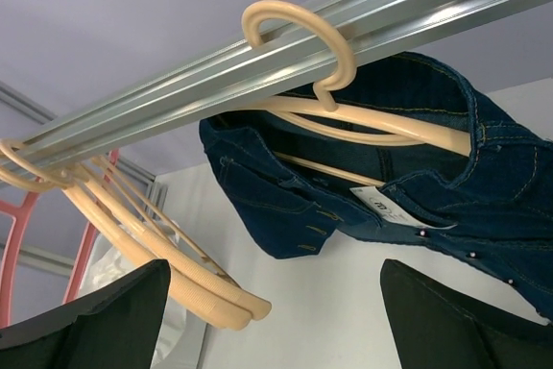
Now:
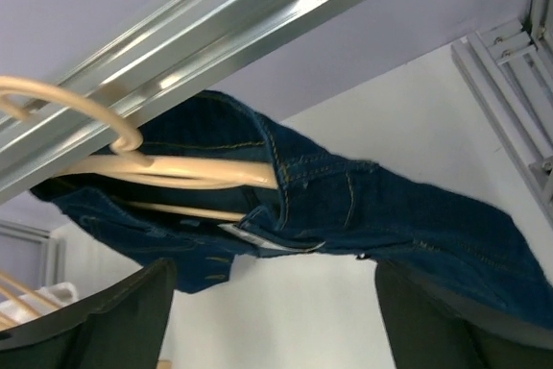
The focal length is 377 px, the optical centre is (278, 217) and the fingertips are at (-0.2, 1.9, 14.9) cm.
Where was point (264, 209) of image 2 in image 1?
[426, 173]
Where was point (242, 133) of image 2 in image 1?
[424, 98]
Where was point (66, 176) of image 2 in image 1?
[239, 112]
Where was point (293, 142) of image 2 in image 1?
[492, 108]
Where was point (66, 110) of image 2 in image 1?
[301, 43]
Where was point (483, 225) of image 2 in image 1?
out of view
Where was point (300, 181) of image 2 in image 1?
[496, 142]
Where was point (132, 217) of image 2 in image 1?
[279, 163]
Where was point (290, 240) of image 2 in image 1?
[429, 213]
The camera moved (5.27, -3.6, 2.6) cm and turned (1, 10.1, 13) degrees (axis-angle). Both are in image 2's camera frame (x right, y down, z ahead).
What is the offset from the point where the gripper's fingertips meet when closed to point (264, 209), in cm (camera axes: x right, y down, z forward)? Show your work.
In image 1: (426, 173)
Lens distortion: small
With the camera's turn undone = (426, 173) rotated by (-1, -10.1, -13) degrees = (342, 158)
Shift in x = 342 - 264 = 78 px
Pixels from centre = 342 - 278 = 64 px
Depth = (focal length * move right - pixels from centre * move ahead) / shift = (377 * 5.27 - 64 * 2.6) / 78 = (1986.79 - 166.4) / 78 = 1820.39 / 78 = 23.3 cm
Right of the camera = (x - centre x) * depth / focal length = (264 - 278) * 23.3 / 377 = -0.9 cm
Down from the camera = (y - centre y) * depth / focal length = (209 - 217) * 23.3 / 377 = -0.5 cm
Offset = (right, down, depth) - fingertips = (-0.9, -0.5, 23.3) - (-0.2, 1.9, 14.9) = (-0.7, -2.4, 8.4) cm
Between the fingers? no
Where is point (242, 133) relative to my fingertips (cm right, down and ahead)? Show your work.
In image 1: (424, 98)
Lens distortion: small
With the camera's turn undone = (424, 98) rotated by (-1, -10.1, -13) degrees = (324, 89)
Shift in x = 324 - 242 = 82 px
Pixels from centre = 324 - 278 = 46 px
Depth = (focal length * move right - pixels from centre * move ahead) / shift = (377 * 5.27 - 46 * 2.6) / 82 = (1986.79 - 119.6) / 82 = 1867.19 / 82 = 22.8 cm
Right of the camera = (x - centre x) * depth / focal length = (242 - 278) * 22.8 / 377 = -2.2 cm
Down from the camera = (y - centre y) * depth / focal length = (133 - 217) * 22.8 / 377 = -5.1 cm
Offset = (right, down, depth) - fingertips = (-2.2, -5.1, 22.8) - (-0.2, 1.9, 14.9) = (-2.0, -7.0, 7.9) cm
Between the fingers? no
